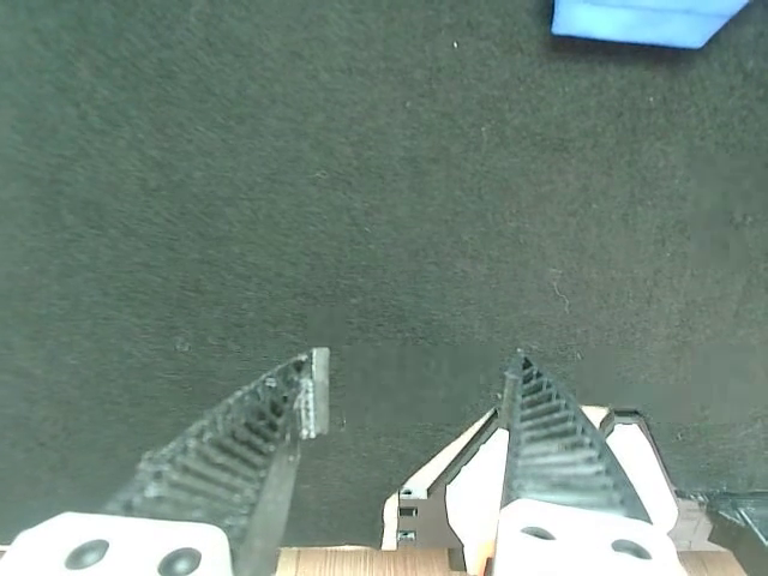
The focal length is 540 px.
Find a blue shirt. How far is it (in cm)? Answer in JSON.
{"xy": [641, 21], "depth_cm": 19.1}
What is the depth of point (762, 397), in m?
0.267
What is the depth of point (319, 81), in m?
0.205
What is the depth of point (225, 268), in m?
0.236
